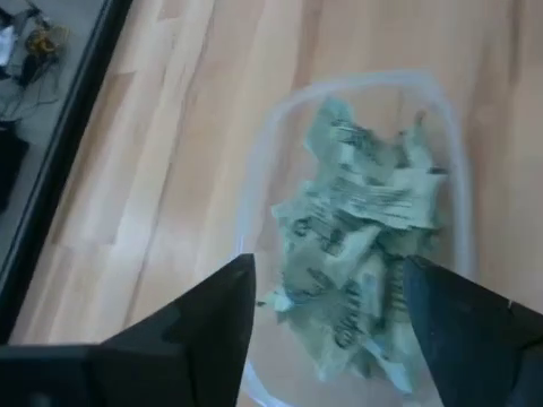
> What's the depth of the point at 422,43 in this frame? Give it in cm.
20.4 cm, roughly.
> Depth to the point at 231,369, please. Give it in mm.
The camera is 81 mm from the point at 231,369.
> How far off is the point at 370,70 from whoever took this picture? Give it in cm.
21.7 cm from the camera.
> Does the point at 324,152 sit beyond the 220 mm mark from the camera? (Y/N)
N.
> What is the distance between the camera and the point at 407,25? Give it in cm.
Maybe 21.3 cm.
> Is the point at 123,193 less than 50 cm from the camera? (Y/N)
Y.
